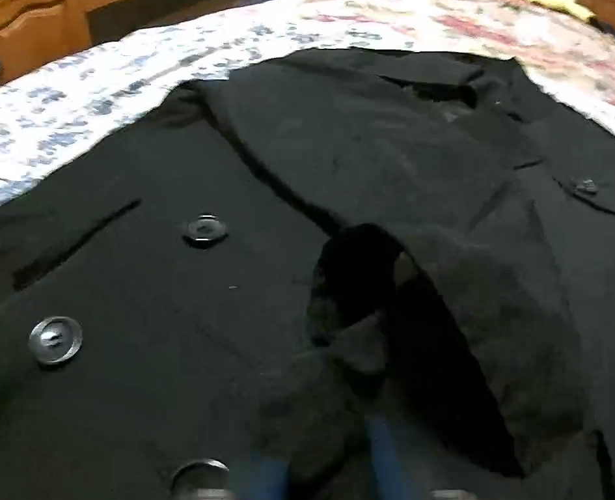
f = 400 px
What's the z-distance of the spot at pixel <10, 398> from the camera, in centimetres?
approx. 11.5 cm
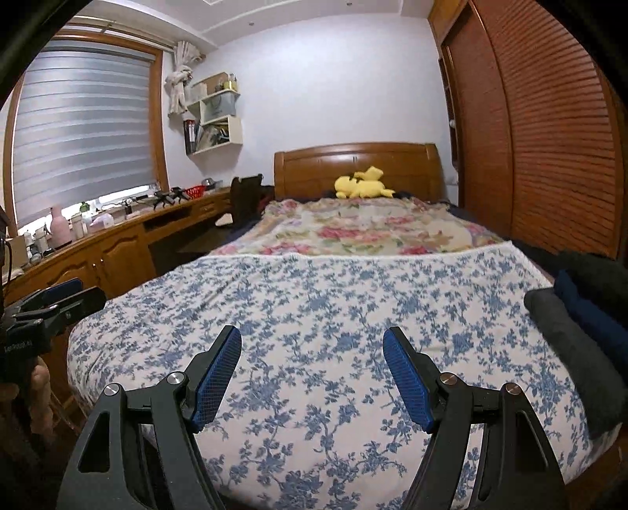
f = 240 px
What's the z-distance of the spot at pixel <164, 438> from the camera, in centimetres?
approx. 4.7 cm
